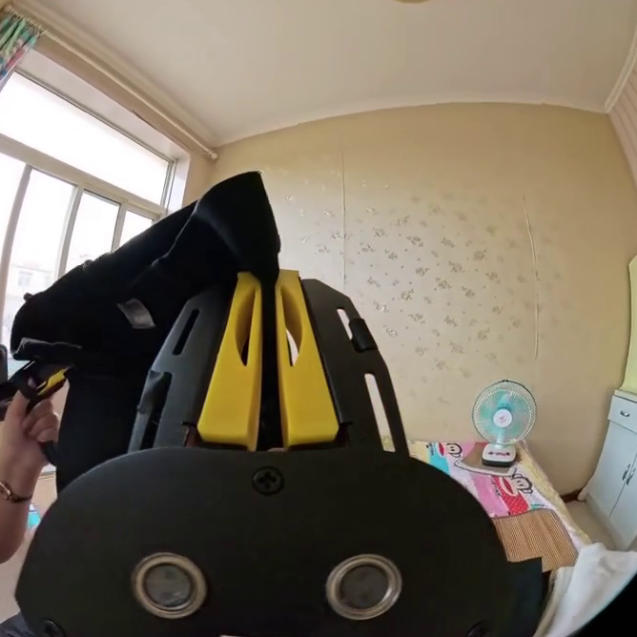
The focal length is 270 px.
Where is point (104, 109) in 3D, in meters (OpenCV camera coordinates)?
(-1.356, -1.341, 0.994)

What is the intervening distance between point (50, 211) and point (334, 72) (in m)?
1.997

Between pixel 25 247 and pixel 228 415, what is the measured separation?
1.688 meters

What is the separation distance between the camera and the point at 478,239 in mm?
1432

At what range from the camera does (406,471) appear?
0.178ft

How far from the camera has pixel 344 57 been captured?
116.1 centimetres

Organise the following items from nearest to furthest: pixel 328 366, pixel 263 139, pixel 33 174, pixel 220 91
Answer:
pixel 328 366 → pixel 33 174 → pixel 220 91 → pixel 263 139

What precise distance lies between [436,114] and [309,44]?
3.304ft

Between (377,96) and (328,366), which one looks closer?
(328,366)

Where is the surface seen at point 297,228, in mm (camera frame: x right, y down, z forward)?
(-135, -604, 1729)

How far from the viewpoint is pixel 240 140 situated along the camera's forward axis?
6.209ft

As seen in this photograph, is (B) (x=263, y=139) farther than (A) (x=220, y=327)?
Yes

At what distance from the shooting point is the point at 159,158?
5.430ft

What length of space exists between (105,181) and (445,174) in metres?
2.243

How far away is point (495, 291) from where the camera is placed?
1399 mm

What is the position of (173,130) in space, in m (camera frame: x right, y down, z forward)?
(-1.055, -1.403, 1.466)

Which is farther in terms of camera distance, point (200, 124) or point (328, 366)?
point (200, 124)

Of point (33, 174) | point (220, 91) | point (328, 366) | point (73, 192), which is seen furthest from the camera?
point (220, 91)

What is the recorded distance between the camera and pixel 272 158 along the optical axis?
1.804 metres

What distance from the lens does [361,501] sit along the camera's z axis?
1.92 inches

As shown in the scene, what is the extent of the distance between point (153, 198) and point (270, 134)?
110.6 centimetres

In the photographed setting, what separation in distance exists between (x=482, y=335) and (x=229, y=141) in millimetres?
2432

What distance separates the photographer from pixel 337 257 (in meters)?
1.649
